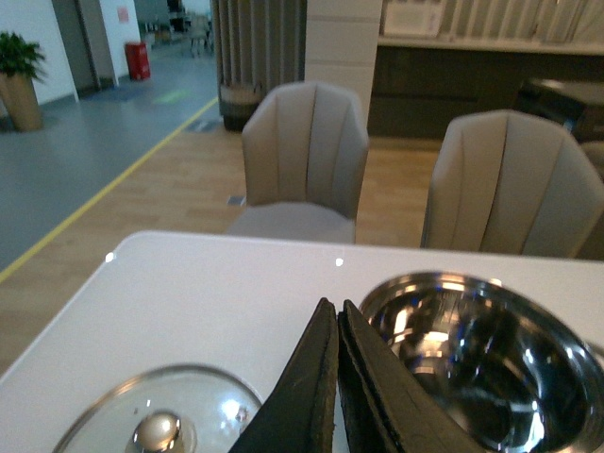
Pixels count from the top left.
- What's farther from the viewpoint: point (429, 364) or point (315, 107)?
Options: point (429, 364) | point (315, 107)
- point (315, 107)
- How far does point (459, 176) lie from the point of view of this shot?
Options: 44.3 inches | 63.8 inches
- 44.3 inches
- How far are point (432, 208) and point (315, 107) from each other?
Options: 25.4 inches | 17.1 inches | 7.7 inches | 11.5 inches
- 25.4 inches
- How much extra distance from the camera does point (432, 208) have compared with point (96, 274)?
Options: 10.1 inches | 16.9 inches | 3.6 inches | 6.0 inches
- 16.9 inches
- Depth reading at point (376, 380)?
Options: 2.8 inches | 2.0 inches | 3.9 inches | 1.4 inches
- 2.8 inches
